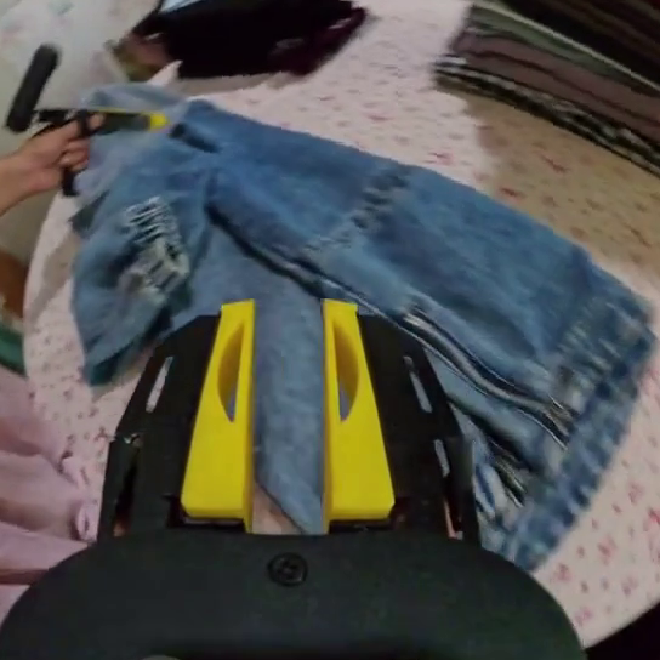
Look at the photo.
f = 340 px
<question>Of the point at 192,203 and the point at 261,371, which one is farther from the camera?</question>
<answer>point at 192,203</answer>
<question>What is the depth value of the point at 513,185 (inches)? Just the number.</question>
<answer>15.5</answer>
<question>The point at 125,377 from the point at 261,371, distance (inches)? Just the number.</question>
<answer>9.0</answer>
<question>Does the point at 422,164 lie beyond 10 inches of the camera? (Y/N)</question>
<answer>Y.</answer>
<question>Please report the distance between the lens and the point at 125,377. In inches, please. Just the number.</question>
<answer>15.7</answer>
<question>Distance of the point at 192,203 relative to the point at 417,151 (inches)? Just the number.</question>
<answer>12.9</answer>
